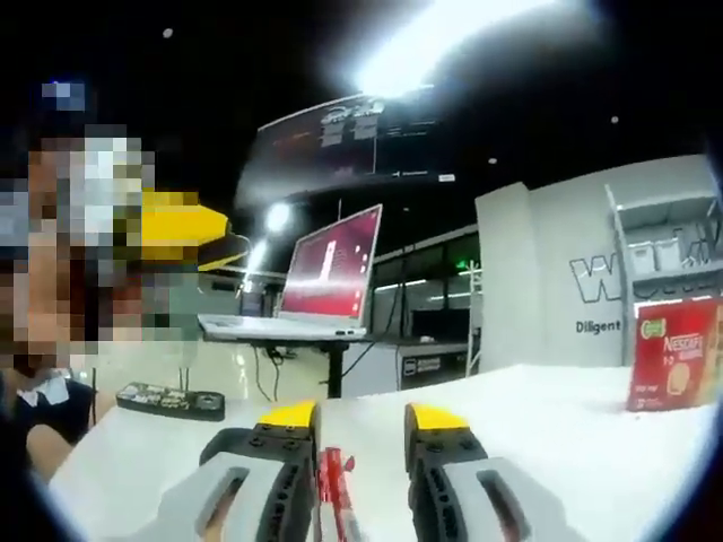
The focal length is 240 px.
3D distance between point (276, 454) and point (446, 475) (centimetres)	5.6
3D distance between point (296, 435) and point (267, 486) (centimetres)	2.6
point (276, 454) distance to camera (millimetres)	60
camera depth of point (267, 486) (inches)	1.8
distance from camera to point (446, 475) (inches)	2.3
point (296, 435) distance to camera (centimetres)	7.1
